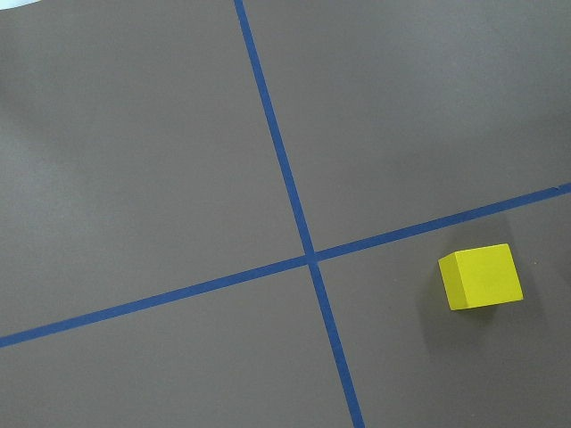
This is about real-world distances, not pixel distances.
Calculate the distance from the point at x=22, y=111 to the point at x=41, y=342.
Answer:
26.5 centimeters
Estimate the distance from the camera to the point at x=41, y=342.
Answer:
41.7 centimeters
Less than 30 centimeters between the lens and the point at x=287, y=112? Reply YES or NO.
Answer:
NO
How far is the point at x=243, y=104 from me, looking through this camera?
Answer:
47.0 centimeters
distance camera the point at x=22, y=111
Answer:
48.0 centimeters
